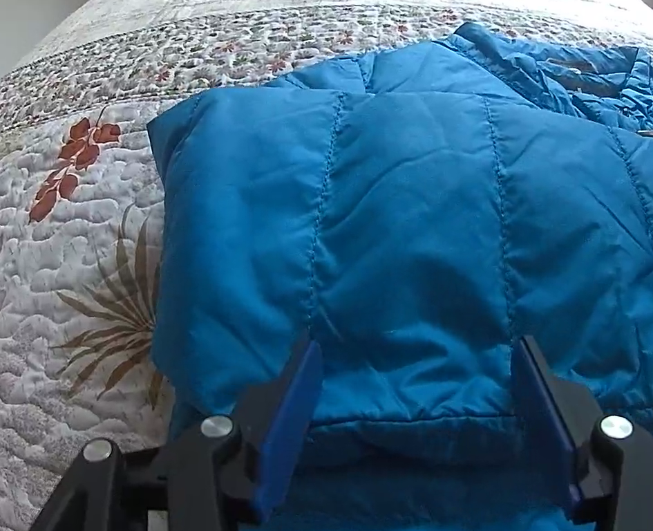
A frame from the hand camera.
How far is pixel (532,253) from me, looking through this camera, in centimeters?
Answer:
12.8 cm
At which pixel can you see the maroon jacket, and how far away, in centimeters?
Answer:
I can't spot any maroon jacket.
